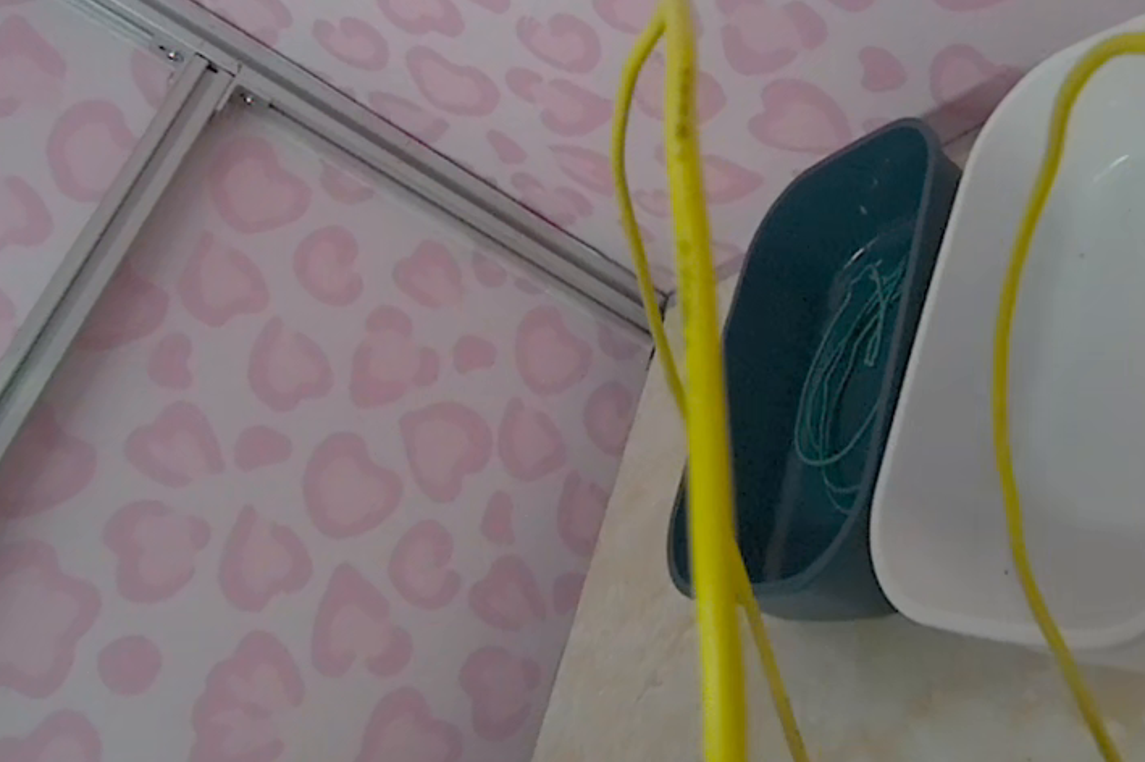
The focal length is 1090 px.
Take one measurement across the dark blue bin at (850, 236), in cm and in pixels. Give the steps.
Actual size ≈ 25.5 cm
Edge pixels: (783, 615), (858, 140)
Apparent size = √((858 - 783)² + (615 - 140)²) = 481 px
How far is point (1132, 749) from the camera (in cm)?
37.6
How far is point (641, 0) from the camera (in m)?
0.680
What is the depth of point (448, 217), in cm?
89.3
